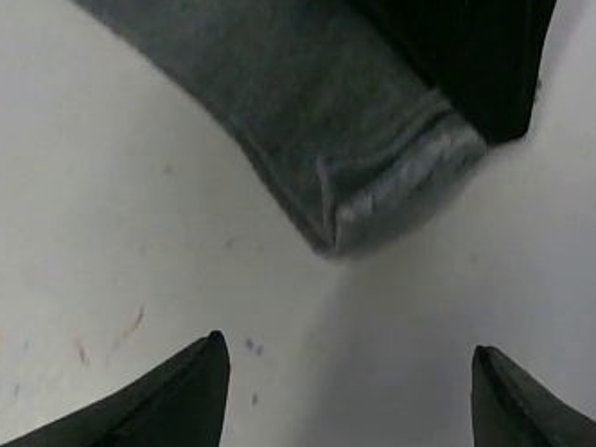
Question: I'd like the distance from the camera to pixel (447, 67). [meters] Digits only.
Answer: 0.182

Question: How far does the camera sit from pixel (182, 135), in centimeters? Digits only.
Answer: 23.5

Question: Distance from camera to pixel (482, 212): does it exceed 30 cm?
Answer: nope

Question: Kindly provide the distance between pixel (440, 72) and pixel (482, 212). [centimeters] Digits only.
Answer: 6.0

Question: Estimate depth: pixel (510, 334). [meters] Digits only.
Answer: 0.215

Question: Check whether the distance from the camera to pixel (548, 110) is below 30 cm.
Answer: yep

